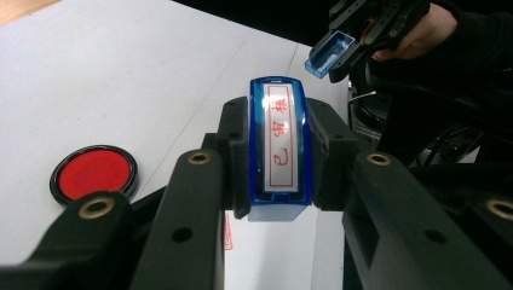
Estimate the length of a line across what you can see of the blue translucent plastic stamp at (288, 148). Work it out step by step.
True span ≈ 2.0 cm
Opposite edges: (249, 148), (310, 148)
Apparent span = 310 - 249 = 61 px
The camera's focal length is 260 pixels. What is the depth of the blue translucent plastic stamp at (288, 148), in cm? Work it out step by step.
Distance = focal length · true span / apparent span = 260 · 2.0 / 61 = 8.5 cm
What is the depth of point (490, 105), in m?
0.322
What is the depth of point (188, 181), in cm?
6.7
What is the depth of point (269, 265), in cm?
22.6
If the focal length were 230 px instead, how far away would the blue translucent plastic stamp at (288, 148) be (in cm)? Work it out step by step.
Distance = focal length · true span / apparent span = 230 · 2.0 / 61 = 7.5 cm
